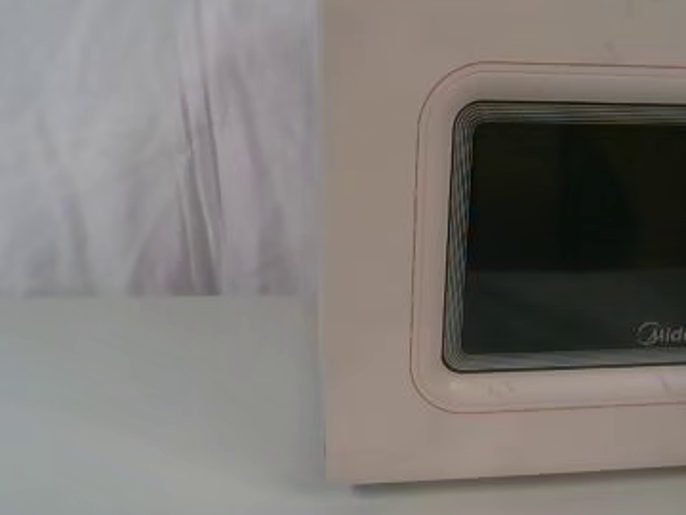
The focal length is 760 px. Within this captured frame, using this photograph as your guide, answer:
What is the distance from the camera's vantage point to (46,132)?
673mm

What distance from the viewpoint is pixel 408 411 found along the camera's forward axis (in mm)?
352

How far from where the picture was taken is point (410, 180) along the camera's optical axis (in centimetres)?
31.2

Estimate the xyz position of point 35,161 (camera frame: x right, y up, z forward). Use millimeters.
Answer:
(-262, 82, 681)

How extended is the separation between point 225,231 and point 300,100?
0.446 ft

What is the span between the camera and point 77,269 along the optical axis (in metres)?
0.710

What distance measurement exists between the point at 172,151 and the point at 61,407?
26.7cm

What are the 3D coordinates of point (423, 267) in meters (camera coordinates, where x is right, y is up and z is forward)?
(0.036, -0.005, 0.328)

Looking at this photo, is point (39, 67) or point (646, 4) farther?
point (39, 67)

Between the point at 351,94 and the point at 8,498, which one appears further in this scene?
the point at 8,498

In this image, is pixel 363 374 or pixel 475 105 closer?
pixel 475 105

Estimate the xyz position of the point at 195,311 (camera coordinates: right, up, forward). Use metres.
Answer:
(-0.117, -0.044, 0.621)

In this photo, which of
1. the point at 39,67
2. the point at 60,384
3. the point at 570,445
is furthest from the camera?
the point at 39,67

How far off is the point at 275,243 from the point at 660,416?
1.362 feet

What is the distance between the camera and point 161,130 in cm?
67.2

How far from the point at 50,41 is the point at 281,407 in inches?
14.90

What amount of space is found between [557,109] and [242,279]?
0.448 m

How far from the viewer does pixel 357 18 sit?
28.8 centimetres

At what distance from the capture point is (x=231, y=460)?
42.5cm

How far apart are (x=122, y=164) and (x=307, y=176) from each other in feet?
0.522

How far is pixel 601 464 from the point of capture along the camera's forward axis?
36.9 centimetres

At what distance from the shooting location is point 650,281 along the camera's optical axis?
1.127 feet

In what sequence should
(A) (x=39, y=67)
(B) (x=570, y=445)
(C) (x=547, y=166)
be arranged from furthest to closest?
(A) (x=39, y=67) → (B) (x=570, y=445) → (C) (x=547, y=166)
